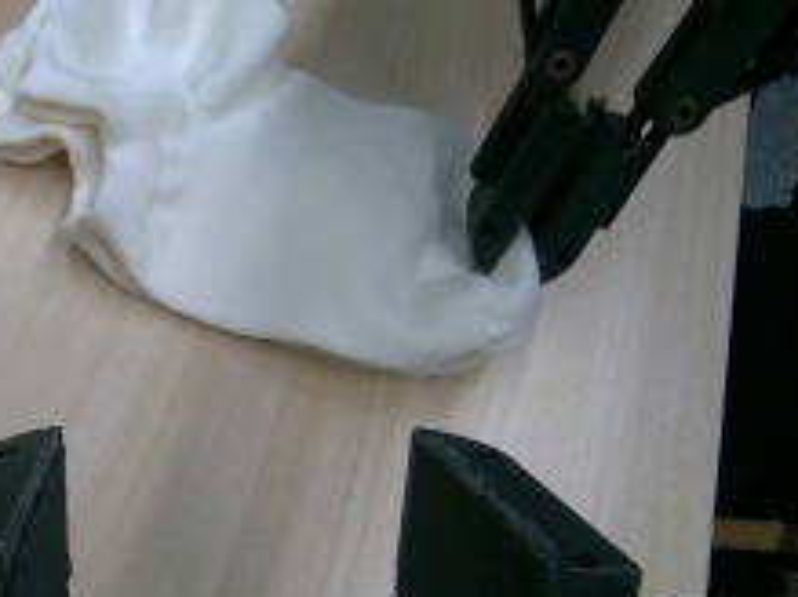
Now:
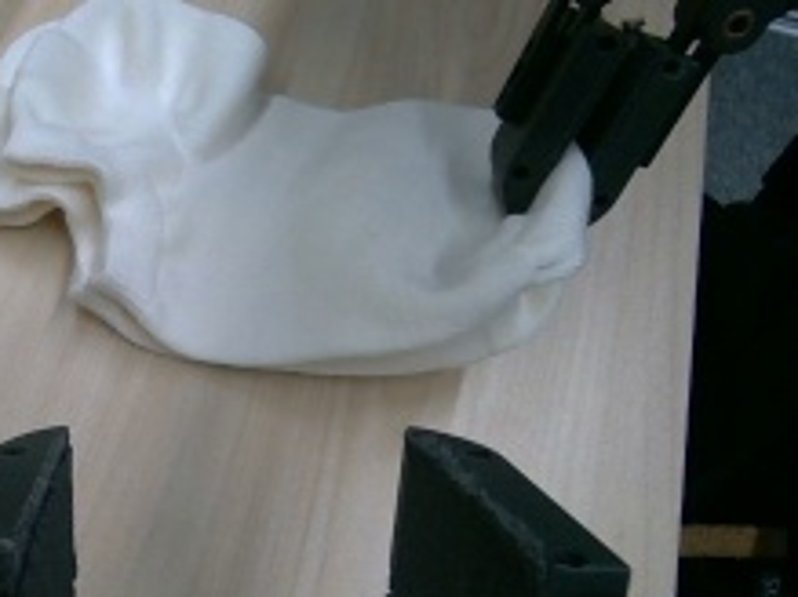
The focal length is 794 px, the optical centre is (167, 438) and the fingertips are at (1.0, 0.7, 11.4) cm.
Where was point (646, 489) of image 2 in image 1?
[680, 472]
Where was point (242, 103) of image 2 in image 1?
[258, 70]
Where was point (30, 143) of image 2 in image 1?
[43, 82]
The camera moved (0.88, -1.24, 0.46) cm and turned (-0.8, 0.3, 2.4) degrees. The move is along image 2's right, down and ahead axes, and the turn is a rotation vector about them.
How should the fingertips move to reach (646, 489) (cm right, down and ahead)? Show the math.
Same point in image 1: (680, 472)
Lens distortion: small
Corrected for the turn = (680, 472) rotated by (0.8, -0.3, -2.4) degrees = (675, 439)
Disparity in y = 439 - 489 = -50 px
Pixels from centre = 439 - 438 = 1 px
Depth = (focal length * move down - pixels from centre * move ahead) / disparity = (794 * (-1.24) - 1 * 0.46) / (-50) = (-984.56 - 0.46) / (-50) = -985.02 / (-50) = 19.7 cm
Right of the camera = (x - centre x) * depth / focal length = (646 - 167) * 19.7 / 794 = 11.9 cm
Down from the camera = (y - centre y) * depth / focal length = (489 - 438) * 19.7 / 794 = 1.3 cm
Offset = (right, down, depth) - fingertips = (11.9, 1.3, 19.7) - (1.0, 0.7, 11.4) = (10.9, 0.6, 8.3) cm
Between the fingers? no
